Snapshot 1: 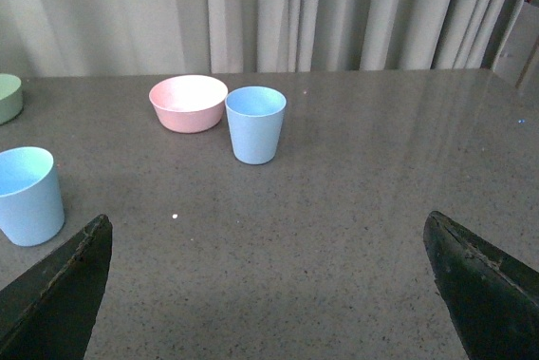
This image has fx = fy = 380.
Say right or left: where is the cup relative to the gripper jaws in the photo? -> Left.
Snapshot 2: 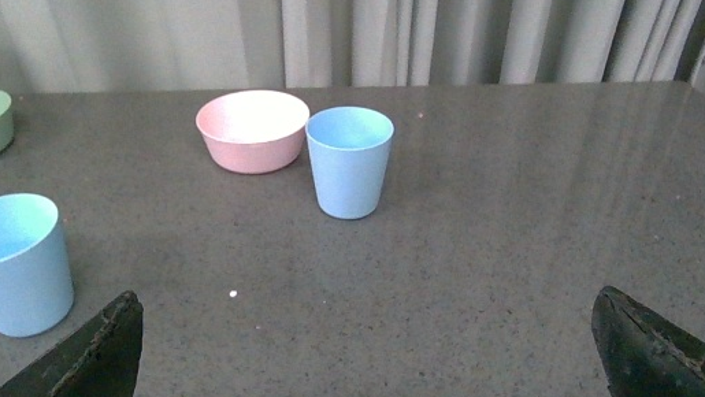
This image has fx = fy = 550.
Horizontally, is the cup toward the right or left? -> Left.
